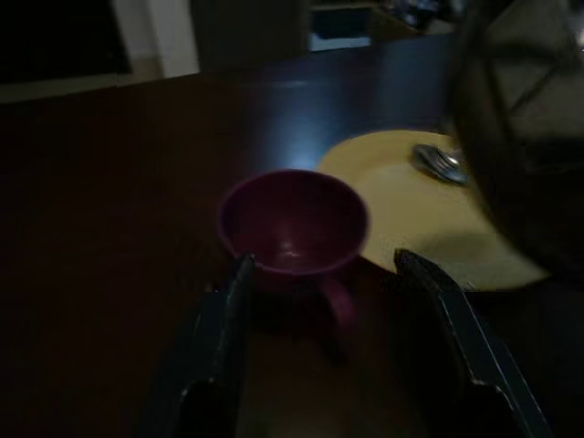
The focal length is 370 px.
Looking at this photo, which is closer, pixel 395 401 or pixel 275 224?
pixel 395 401

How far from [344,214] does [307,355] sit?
9.5 centimetres

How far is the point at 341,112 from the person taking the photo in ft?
1.552

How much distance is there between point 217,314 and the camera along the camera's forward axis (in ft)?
0.257

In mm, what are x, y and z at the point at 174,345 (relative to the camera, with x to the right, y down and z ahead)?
(-24, 25, 74)

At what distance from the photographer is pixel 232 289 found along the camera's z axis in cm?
8.7

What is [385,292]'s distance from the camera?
0.871ft

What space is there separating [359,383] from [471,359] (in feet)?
0.534

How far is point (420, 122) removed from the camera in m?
0.457

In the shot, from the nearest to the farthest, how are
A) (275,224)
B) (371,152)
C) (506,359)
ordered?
1. (506,359)
2. (275,224)
3. (371,152)

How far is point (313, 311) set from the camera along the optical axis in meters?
0.252

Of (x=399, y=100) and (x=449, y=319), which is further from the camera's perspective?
(x=399, y=100)

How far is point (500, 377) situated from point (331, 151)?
329 millimetres

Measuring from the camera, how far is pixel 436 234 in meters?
0.311

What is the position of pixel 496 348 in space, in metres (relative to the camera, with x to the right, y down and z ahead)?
(0.038, 0.025, 0.070)

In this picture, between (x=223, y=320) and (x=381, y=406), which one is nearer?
(x=223, y=320)

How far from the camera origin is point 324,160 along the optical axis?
0.370 m

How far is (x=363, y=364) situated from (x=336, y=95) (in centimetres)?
38.8

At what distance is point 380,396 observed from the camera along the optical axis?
0.686 feet

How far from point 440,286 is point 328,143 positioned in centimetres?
34.5

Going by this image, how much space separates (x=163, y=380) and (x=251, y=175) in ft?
1.024

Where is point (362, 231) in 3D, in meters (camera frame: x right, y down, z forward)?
(0.043, 0.009, 0.235)

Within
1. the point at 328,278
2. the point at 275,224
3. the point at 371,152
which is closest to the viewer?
the point at 328,278
